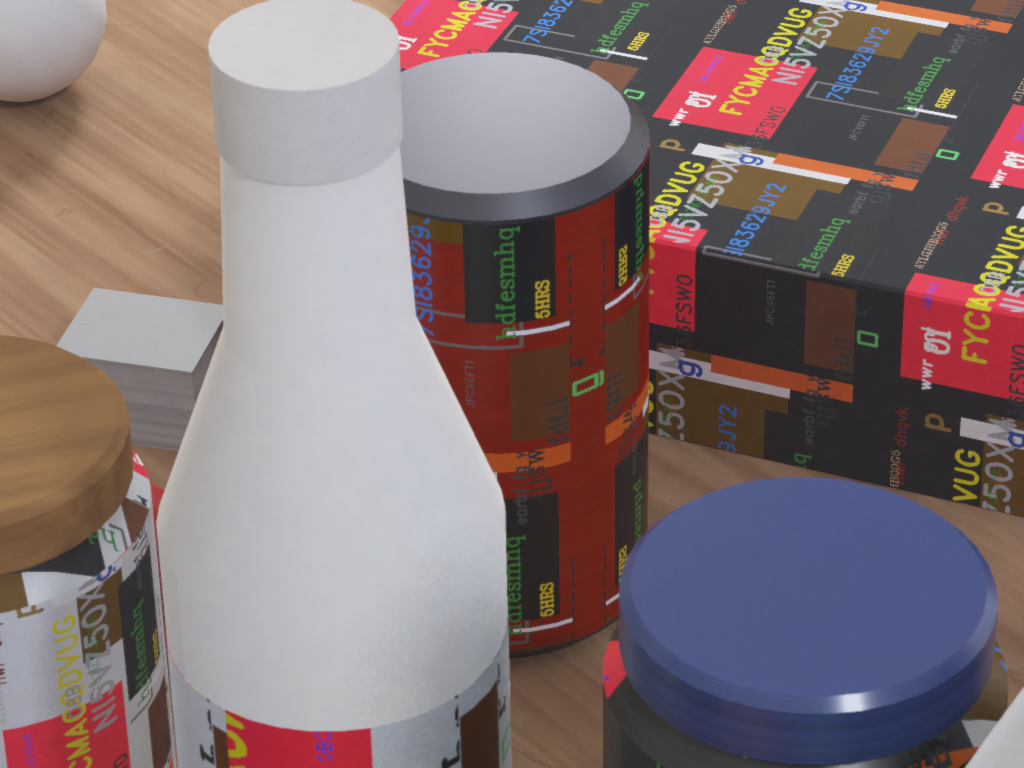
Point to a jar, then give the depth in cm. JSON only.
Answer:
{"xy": [802, 635], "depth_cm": 60.4}

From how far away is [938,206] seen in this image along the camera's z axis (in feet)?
2.79

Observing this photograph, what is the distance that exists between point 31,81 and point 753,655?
17.47 inches

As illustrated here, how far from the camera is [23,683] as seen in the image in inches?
27.52

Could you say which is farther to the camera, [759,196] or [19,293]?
[19,293]

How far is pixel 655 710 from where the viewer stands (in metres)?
0.61

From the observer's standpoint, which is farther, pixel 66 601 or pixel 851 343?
pixel 851 343

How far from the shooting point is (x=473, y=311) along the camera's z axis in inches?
29.40

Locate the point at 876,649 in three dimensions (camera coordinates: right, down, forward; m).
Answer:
(0.061, 0.044, 0.600)

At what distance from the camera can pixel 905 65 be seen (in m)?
0.91

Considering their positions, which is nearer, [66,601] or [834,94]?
[66,601]

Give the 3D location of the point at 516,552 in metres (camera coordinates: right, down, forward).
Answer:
(0.001, 0.037, 0.783)

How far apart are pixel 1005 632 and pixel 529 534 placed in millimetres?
113

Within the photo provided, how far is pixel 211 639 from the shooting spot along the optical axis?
0.61 m

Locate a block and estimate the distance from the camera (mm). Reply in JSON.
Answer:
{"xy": [149, 356], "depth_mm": 862}

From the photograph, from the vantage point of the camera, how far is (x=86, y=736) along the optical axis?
0.71 metres

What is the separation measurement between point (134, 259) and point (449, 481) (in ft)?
1.17

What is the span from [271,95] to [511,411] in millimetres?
215

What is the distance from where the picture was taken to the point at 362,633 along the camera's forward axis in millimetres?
597
